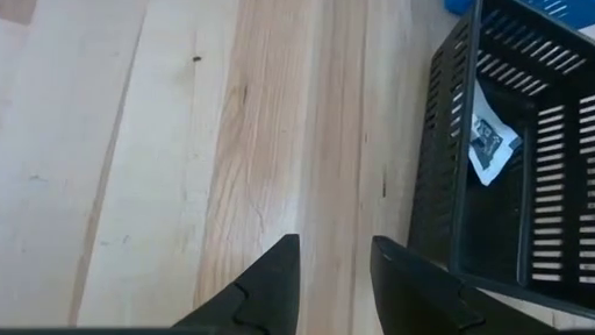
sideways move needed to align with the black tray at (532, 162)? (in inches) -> Right 5.6 inches.
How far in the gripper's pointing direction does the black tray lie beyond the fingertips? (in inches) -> 5.5 inches.
